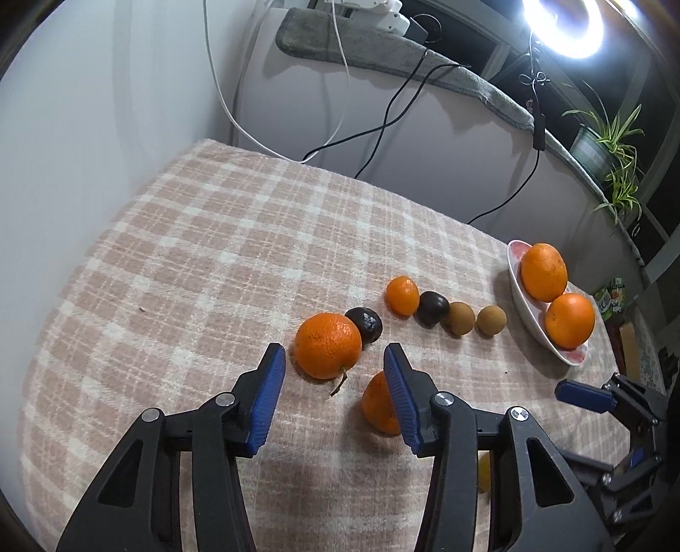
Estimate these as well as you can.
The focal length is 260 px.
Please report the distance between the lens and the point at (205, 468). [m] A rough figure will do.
Depth: 0.05 metres.
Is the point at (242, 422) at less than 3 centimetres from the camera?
Nope
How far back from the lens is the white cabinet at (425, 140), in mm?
About 368 millimetres from the camera.
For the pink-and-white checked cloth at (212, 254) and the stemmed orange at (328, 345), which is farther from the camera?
It's the pink-and-white checked cloth.
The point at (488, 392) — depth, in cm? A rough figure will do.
Looks like 17 centimetres.
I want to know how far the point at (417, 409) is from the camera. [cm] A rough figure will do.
It's roughly 7 centimetres from the lens.
